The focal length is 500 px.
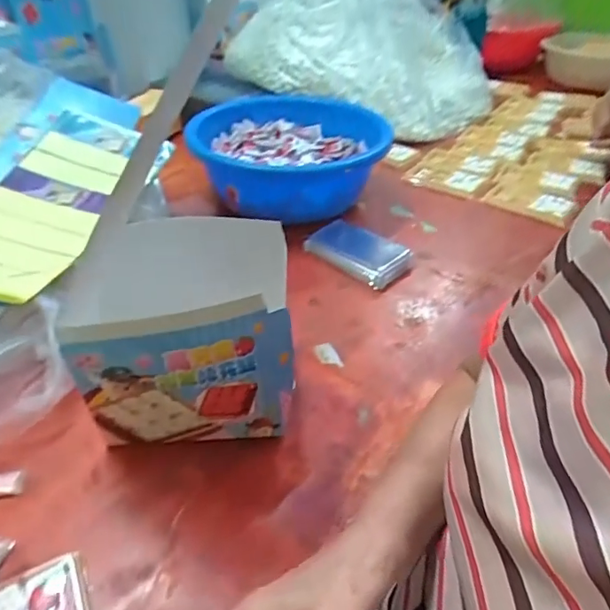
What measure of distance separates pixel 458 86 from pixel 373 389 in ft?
3.071

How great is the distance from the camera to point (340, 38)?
1.091 meters

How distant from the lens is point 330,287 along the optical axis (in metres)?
0.651

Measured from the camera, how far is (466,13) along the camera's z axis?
53.59 inches

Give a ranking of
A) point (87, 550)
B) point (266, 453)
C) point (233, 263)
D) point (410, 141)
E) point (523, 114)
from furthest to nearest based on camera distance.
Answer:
point (523, 114) > point (410, 141) > point (233, 263) > point (266, 453) > point (87, 550)

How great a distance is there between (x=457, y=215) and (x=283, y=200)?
0.942 feet

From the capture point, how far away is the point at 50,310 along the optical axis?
49.2 cm

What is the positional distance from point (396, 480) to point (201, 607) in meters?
0.174

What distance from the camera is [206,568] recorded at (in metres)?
0.377

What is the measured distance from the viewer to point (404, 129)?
104.0 cm

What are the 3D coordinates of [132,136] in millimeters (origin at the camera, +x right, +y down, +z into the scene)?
(-249, -243, 715)

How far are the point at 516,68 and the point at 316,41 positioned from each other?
692mm

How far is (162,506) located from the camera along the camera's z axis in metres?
0.412

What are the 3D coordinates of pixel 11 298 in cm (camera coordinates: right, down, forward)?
(-31.1, -0.7, 51.7)

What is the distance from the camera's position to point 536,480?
0.793 feet

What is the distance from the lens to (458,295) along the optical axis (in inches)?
26.27

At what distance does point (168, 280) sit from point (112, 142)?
32.7cm

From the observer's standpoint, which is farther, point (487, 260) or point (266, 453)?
point (487, 260)

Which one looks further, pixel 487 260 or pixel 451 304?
pixel 487 260

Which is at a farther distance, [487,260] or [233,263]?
[487,260]

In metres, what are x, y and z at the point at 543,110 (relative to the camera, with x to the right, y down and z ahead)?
(0.570, -0.466, 1.232)

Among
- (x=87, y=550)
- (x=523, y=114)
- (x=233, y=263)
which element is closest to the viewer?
(x=87, y=550)

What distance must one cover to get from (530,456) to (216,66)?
98.8 centimetres
